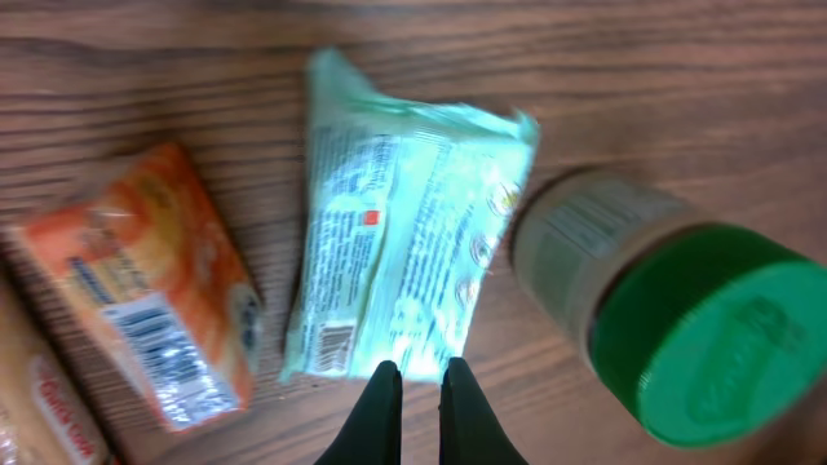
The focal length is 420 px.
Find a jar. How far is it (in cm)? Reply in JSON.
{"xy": [685, 302], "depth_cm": 10.8}
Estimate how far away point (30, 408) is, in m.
0.14
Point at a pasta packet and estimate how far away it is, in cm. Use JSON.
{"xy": [420, 165], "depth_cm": 13.5}
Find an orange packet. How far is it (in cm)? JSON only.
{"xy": [133, 251], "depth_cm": 9.8}
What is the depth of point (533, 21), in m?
0.15
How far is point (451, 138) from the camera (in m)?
0.13
